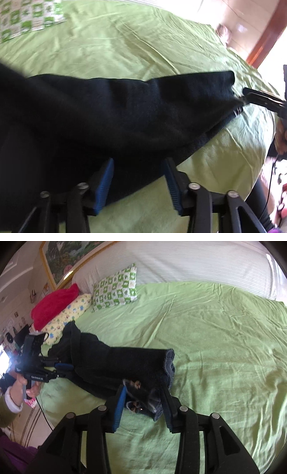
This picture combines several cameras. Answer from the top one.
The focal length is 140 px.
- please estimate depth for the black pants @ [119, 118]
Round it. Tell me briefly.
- Roughly 15 centimetres.
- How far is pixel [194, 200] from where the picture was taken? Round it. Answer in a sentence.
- That's 6 centimetres.
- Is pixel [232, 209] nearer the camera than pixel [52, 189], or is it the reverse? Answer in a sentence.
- It's pixel [232, 209].
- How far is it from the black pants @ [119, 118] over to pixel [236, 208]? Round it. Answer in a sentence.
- It comes to 14 centimetres.
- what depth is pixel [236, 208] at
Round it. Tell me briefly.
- Roughly 5 centimetres.
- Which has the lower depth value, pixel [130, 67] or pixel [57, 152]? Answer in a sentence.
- Pixel [57, 152] is closer to the camera.
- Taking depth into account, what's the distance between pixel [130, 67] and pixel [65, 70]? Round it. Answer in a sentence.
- My estimate is 12 centimetres.
